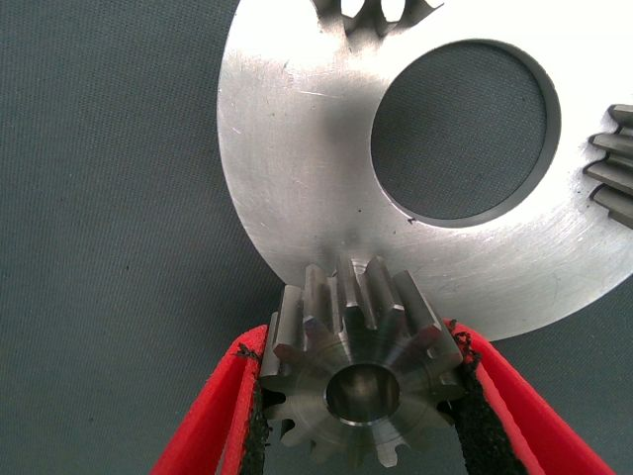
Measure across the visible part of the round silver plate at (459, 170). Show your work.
True size ≈ 10.3 cm
Endpoints: (224, 170), (592, 170)
Size in the image = 592 − 224 = 368 px
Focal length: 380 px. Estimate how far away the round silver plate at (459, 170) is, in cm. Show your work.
Depth = focal length × true size / size in the image = 380 × 10.3 / 368 = 10.6 cm
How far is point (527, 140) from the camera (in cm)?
10.9
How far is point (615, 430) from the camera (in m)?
0.151
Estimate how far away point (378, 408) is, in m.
0.081
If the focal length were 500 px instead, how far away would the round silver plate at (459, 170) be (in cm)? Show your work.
Depth = focal length × true size / size in the image = 500 × 10.3 / 368 = 14.0 cm
